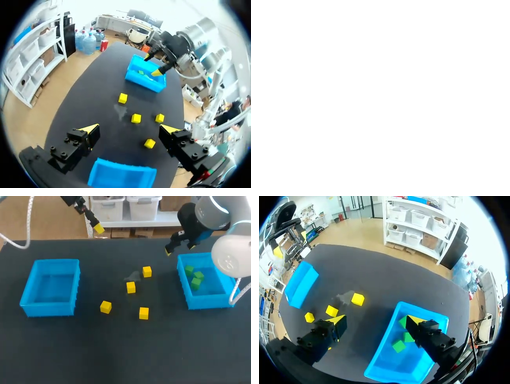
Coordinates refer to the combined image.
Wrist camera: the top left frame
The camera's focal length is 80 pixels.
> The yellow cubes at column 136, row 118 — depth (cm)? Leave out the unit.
33.0
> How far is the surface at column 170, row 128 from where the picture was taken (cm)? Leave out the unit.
8.8
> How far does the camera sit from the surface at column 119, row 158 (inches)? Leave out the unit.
9.9
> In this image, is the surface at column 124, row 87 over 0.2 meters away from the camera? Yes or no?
Yes
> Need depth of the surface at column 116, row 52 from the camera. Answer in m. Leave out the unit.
0.543
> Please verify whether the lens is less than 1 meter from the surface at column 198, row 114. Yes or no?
No
